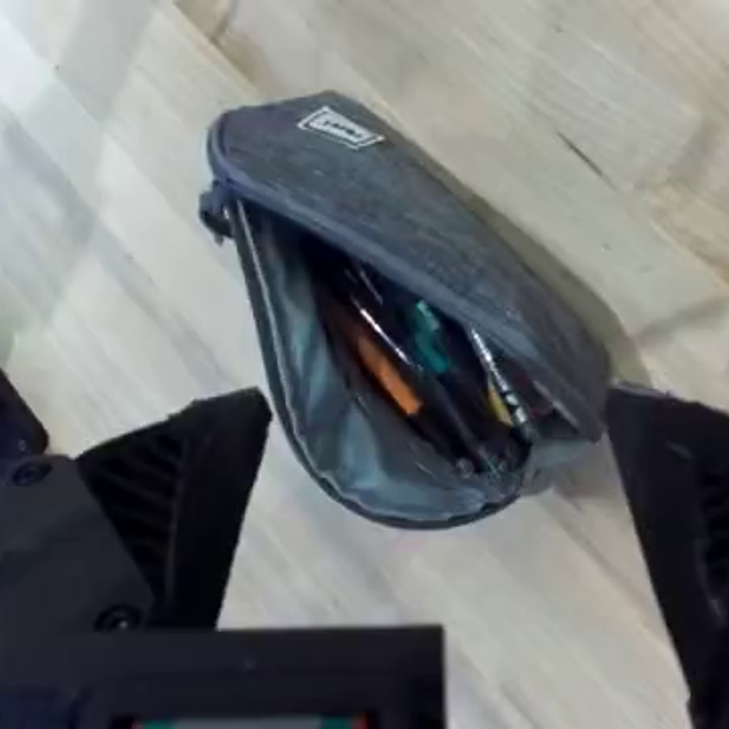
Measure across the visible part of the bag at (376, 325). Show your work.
Physical size: about 20.3 cm
Edges: (209, 150), (530, 485)
Size in pixels = sqrt((530 - 209)^2 + (485 - 150)^2) = 464 px
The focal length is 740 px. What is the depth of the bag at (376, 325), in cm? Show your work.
Distance from the camera = focal length * physical size / size in pixels = 740 * 20.3 / 464 = 32.4 cm
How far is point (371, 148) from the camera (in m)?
0.336
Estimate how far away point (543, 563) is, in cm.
37.0
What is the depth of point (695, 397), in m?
0.330
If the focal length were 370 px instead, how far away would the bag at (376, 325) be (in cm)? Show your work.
Distance from the camera = focal length * physical size / size in pixels = 370 * 20.3 / 464 = 16.2 cm
